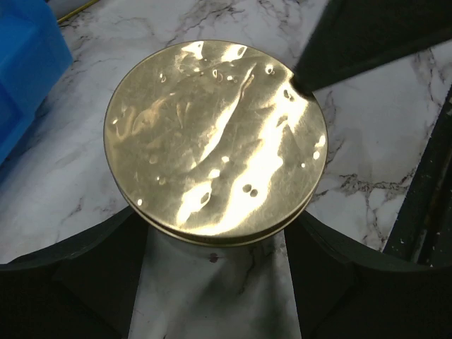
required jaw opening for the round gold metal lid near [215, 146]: 8 cm.
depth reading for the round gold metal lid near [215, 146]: 10 cm.
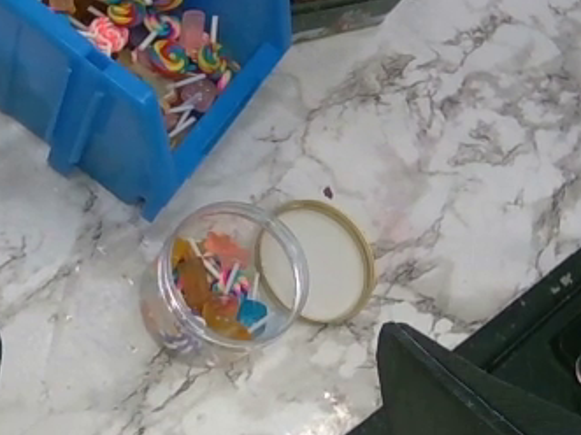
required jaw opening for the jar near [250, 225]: 11 cm.
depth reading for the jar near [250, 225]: 46 cm.
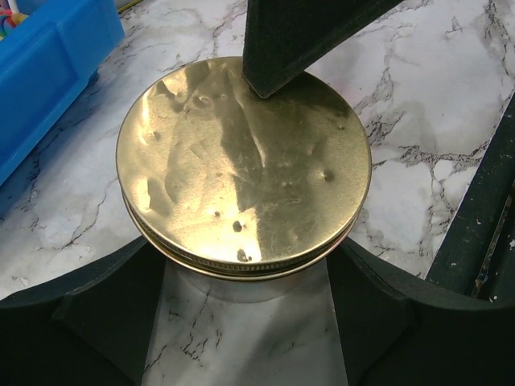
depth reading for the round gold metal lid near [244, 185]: 9 cm.
